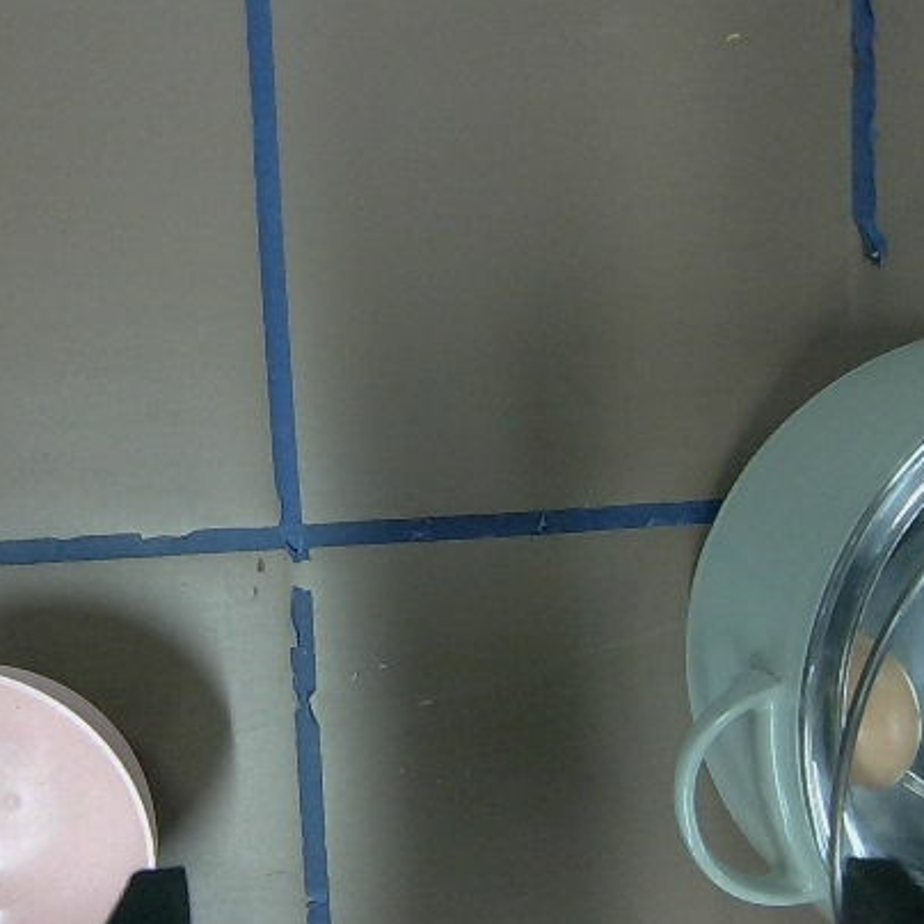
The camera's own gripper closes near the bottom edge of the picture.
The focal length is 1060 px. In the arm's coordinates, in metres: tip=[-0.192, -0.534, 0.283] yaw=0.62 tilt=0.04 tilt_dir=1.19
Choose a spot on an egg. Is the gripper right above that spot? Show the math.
Egg: pixel (888, 737)
Spot straight below the gripper: (430, 592)
Error right in the image ≈ 0.166 m
Error up in the image ≈ -0.046 m
Image right, in the arm's axes = (cos(yaw), sin(yaw)) = (cos(0.62), sin(0.62)) = (0.814, 0.581)
Image up, in the arm's axes = (-sin(yaw), cos(yaw)) = (-0.581, 0.814)
Move = error right * image right + error up * image up = 0.166 * (0.814, 0.581) + (-0.046) * (-0.581, 0.814) = (0.162, 0.059) m
Goal = tip + move = (-0.192, -0.534) + (0.162, 0.059) = (-0.030, -0.475) m
Distance to move = sqrt(0.162^2 + 0.059^2) = 0.172 m
Lined up (within 0.02 m)? 0.172 >= 0.02, so no
